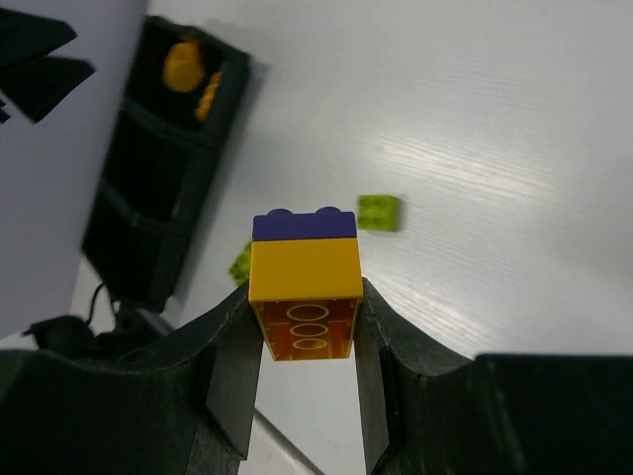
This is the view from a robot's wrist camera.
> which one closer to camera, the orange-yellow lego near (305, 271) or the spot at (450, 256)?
orange-yellow lego near (305, 271)
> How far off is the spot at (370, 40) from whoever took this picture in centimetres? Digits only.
37.8
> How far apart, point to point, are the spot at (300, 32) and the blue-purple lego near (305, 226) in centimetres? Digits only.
39.2
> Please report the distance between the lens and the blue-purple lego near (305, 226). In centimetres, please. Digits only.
11.9
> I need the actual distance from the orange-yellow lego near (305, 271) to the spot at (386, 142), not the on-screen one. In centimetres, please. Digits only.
27.4
